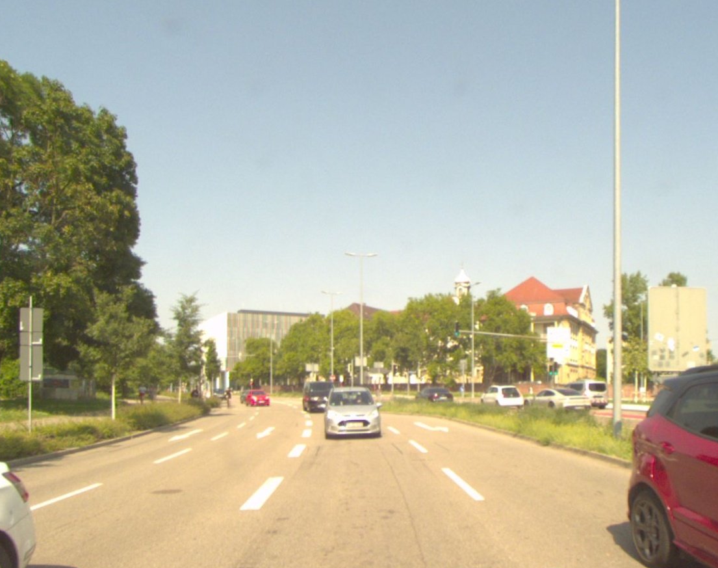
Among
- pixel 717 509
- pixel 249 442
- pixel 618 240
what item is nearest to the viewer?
pixel 717 509

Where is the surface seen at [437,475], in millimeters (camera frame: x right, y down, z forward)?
(1422, 3478, 10269)

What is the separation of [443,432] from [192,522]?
13127 mm

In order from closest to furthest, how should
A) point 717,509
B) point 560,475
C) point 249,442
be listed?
point 717,509 < point 560,475 < point 249,442

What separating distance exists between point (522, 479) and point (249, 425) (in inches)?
735

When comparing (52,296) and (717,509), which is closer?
(717,509)

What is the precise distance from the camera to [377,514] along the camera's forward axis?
7.26m

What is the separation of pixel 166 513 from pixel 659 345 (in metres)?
9.20

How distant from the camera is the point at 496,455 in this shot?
12831 millimetres

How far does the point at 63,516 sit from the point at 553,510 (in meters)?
6.59

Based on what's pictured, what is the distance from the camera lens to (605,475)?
9.74 meters

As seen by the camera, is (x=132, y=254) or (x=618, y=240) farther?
(x=132, y=254)

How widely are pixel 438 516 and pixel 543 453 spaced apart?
22.5 ft

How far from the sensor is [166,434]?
22297 millimetres

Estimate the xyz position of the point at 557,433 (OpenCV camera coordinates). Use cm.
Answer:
(470, 355, 1345)

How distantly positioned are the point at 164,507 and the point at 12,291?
22213 millimetres

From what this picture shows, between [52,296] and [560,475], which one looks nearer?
[560,475]

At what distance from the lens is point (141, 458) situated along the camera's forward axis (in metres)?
14.7

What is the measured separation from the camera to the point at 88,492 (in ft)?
31.4

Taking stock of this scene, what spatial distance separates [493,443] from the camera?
15654 mm

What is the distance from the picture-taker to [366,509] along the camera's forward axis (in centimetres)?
752

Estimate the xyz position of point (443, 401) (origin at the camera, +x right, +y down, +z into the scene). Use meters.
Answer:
(4.91, 6.89, 33.68)

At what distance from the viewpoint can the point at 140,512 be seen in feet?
25.7
